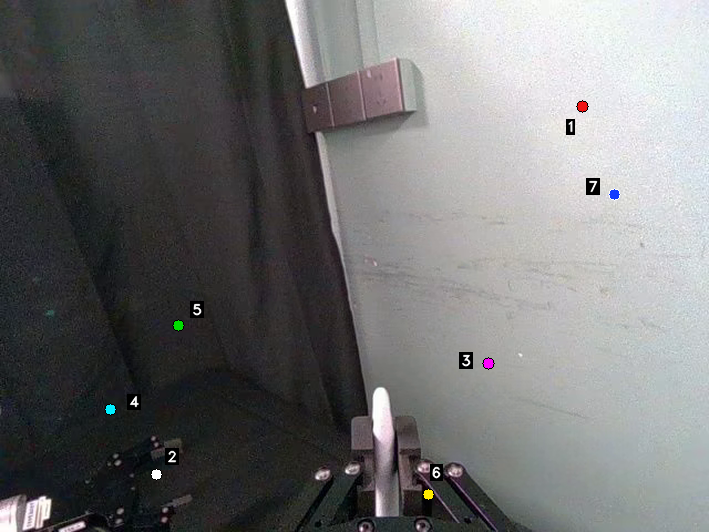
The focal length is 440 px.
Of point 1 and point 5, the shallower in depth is point 1.
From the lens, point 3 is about 81.7 cm away.
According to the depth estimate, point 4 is 83.9 cm from the camera.
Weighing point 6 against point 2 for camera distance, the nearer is point 6.
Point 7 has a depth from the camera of 57.7 cm.
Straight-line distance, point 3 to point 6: 74.3 cm.
